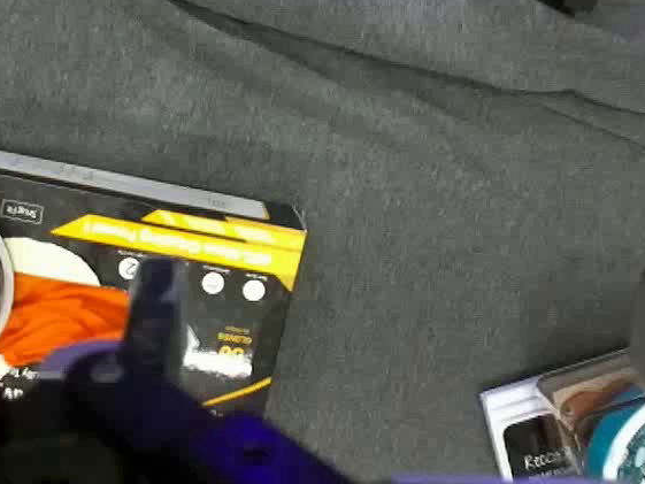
Question: So which is further, the surface at (x=340, y=4) or the surface at (x=561, y=356)?
Answer: the surface at (x=561, y=356)

Question: Depth estimate for the surface at (x=115, y=128), please. Measure in cm.
Answer: about 42.0 cm

Question: Compared with the surface at (x=130, y=243), is the surface at (x=498, y=148) closer to the camera?
Answer: no

Question: Camera-to-surface at (x=113, y=21) range? Measure in cm.
Answer: about 40.9 cm

Question: What's the distance to the surface at (x=36, y=63) from the camera position? Measure in cm.
Answer: about 41.0 cm

